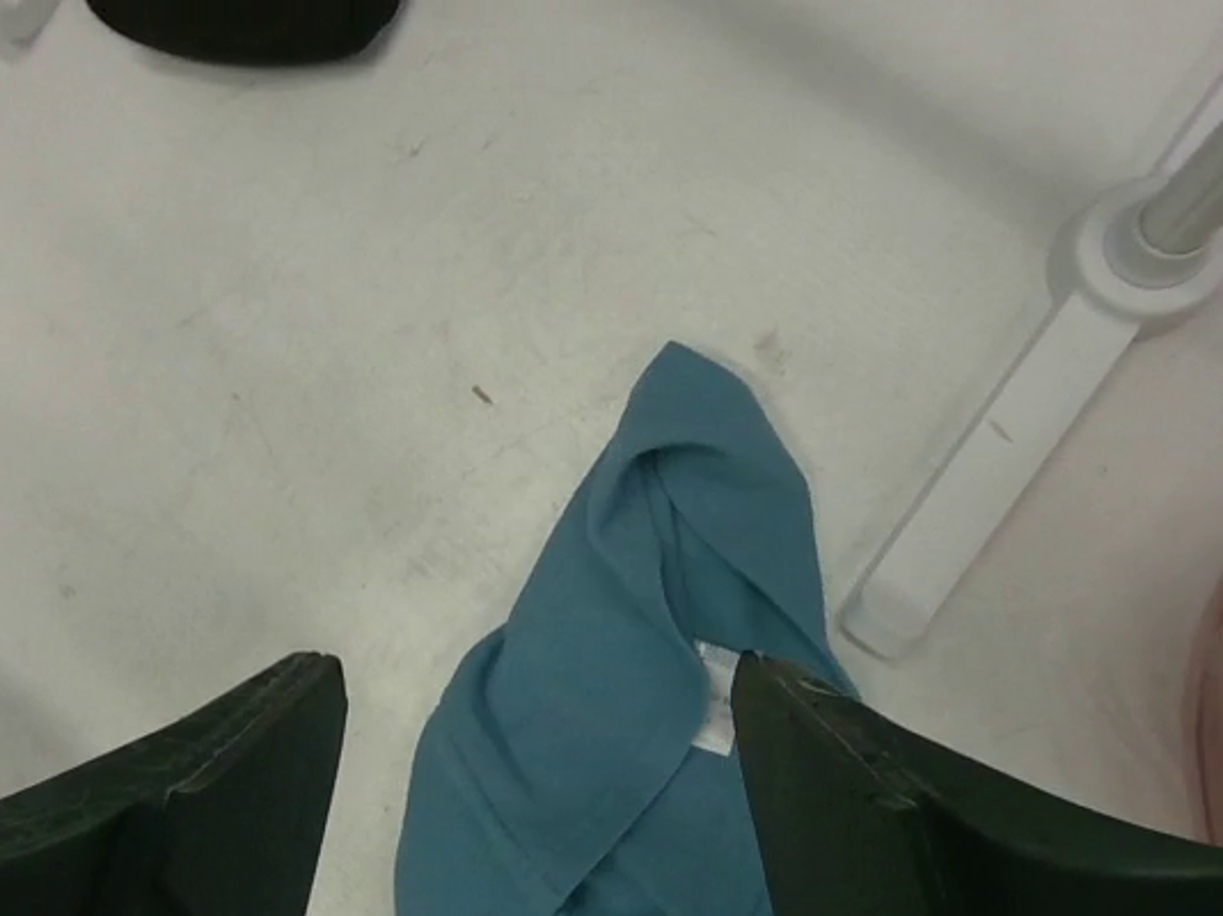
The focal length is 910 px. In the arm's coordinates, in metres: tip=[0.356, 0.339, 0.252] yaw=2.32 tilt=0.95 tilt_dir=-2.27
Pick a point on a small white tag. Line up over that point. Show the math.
Small white tag: pixel (715, 738)
Where the gripper would land: (623, 629)
Offset right in the picture ≈ 0.036 m
Offset up in the picture ≈ -0.043 m
Picture right, in the arm's axes = (cos(yaw), sin(yaw)) = (cos(2.32), sin(2.32)) = (-0.681, 0.732)
Picture up, in the arm's axes = (-sin(yaw), cos(yaw)) = (-0.732, -0.681)
Move = offset right · picture right + offset up · picture up = 0.036 · (-0.681, 0.732) + (-0.043) · (-0.732, -0.681) = (0.007, 0.056) m
Target = tip + move = (0.356, 0.339) + (0.007, 0.056) = (0.363, 0.395) m
Distance to move = √(0.007² + 0.056²) = 0.056 m
Lined up already (within 0.02 m)? 0.056 ≥ 0.02, so no
